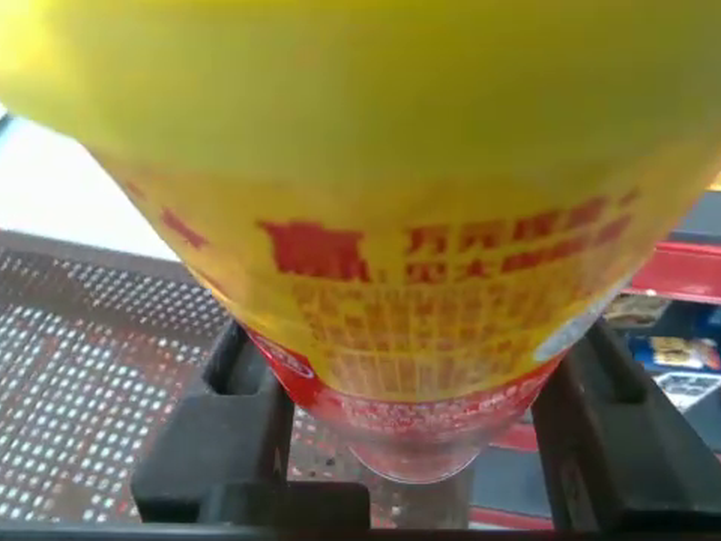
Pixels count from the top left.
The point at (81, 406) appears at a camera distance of 0.391 m.
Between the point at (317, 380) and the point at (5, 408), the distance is 0.438 m.
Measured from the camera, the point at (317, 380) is 0.063 m away.
